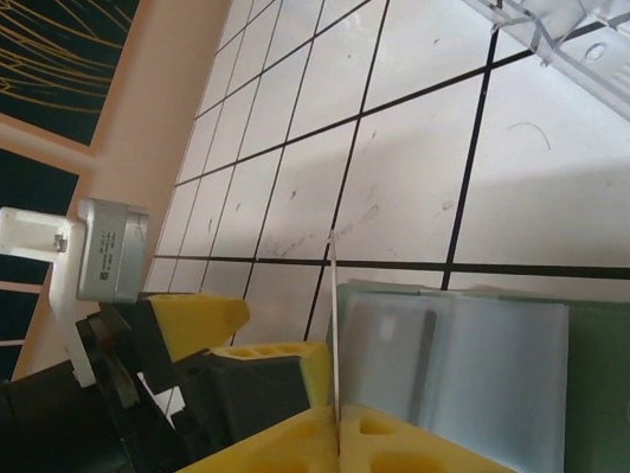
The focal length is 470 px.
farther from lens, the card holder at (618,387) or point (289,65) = point (289,65)
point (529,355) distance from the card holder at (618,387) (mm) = 28
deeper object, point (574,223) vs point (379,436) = point (574,223)
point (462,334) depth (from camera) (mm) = 182
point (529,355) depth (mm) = 156
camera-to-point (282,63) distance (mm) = 456
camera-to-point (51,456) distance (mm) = 184
